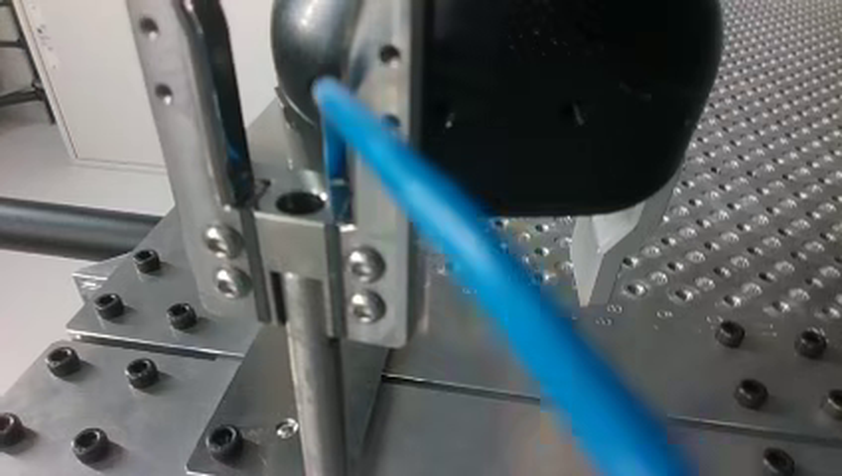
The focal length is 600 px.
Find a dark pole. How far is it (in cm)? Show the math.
Position in the image: (48, 229)
Edges: (74, 256), (80, 207)
Size in the image = sqrt((80 - 74)**2 + (256 - 207)**2) = 49 px
True size ~ 2.8 cm
Distance from the camera = focal length * true size / size in the image = 600 * 2.8 / 49 = 34.3 cm
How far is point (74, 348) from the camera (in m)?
0.222
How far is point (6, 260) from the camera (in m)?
1.348
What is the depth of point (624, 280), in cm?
26.7
